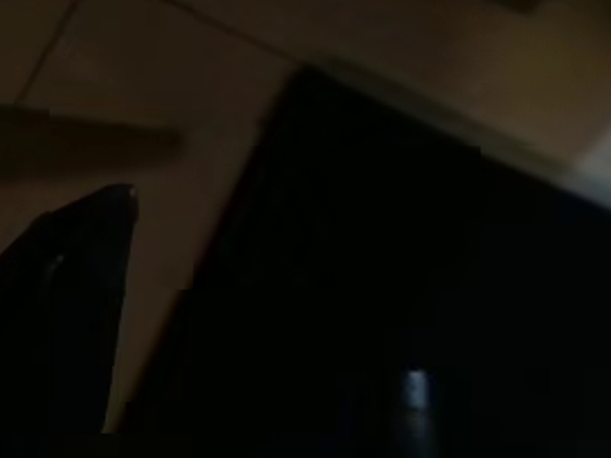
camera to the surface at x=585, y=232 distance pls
roughly 657 mm
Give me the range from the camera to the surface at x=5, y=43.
roughly 679 mm
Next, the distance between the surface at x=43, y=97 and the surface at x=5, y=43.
roughly 53 mm
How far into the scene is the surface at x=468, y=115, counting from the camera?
roughly 668 mm
